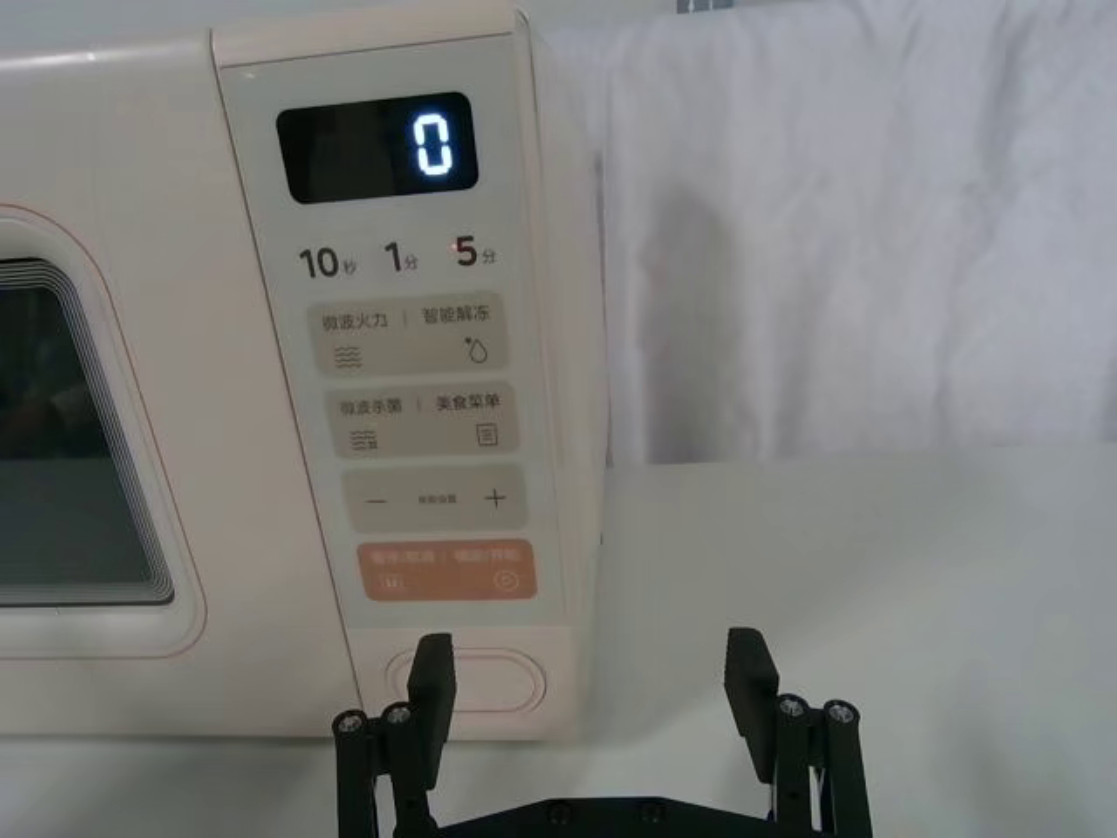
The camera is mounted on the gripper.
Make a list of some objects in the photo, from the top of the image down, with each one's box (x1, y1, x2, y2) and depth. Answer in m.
- white microwave oven: [0, 0, 607, 738]; 0.206 m
- white curtain: [553, 0, 1117, 463]; 0.505 m

